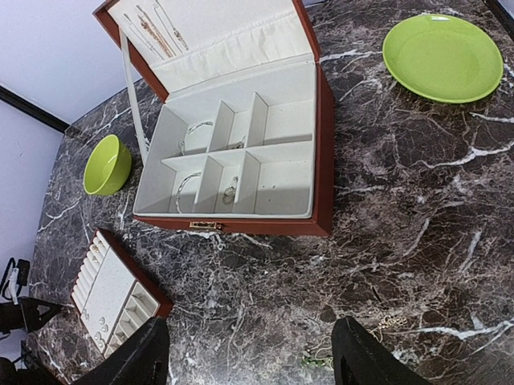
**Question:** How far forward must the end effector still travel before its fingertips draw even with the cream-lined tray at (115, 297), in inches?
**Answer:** Approximately 7.4 inches

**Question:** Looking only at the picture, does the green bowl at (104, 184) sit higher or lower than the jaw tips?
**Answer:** Higher

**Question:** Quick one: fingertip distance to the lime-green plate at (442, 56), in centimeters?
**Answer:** Approximately 35.0 centimeters

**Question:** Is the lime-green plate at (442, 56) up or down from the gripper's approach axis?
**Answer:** Up

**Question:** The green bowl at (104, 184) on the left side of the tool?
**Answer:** Yes

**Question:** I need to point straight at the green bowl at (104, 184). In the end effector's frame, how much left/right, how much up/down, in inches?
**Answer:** Left by 9.3 inches and down by 3.0 inches

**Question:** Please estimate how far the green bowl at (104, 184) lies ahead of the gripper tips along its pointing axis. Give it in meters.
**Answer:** Approximately 0.308 meters

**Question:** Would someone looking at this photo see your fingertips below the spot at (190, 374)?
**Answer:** No

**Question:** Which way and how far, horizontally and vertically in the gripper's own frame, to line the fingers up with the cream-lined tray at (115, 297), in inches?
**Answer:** Left by 7.8 inches and down by 7.9 inches

